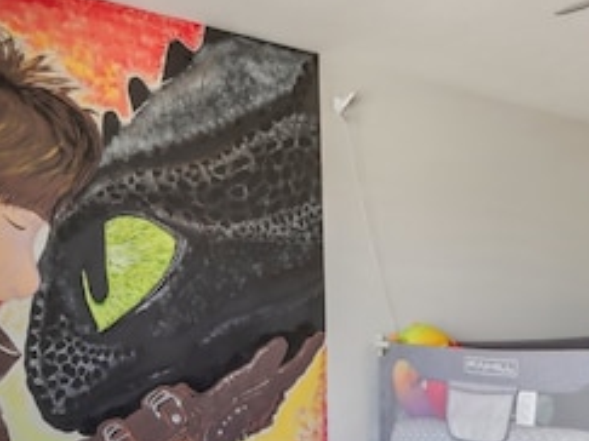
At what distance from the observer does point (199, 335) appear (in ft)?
9.55

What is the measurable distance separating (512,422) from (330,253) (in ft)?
3.88

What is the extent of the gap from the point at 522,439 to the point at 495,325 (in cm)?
138

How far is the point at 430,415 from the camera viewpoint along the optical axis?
113 inches

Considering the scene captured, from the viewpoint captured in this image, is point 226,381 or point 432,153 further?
point 432,153

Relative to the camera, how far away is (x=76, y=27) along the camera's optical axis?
2.88m

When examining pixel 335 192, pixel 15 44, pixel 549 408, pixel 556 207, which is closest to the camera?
pixel 549 408

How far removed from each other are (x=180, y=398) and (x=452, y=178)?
1798 millimetres

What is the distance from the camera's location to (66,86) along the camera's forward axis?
9.30ft

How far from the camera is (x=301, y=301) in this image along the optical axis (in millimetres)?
3161

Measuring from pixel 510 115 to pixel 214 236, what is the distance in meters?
1.91

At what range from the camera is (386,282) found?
3413mm

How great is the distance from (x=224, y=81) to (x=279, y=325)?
1.06 metres

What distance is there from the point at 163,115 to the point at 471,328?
1.85m

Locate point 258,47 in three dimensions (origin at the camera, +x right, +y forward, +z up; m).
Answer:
(-0.14, 3.26, 0.73)

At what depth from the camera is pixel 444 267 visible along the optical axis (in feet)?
11.8

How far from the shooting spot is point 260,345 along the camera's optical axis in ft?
9.95

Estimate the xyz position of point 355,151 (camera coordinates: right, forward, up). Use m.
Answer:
(0.29, 3.41, 0.31)

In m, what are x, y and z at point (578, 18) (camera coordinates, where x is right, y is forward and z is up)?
(1.14, 2.92, 0.79)

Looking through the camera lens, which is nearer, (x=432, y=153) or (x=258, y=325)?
(x=258, y=325)

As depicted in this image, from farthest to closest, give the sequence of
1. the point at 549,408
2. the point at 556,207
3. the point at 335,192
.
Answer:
1. the point at 556,207
2. the point at 335,192
3. the point at 549,408

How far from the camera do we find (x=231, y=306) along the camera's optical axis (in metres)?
3.00
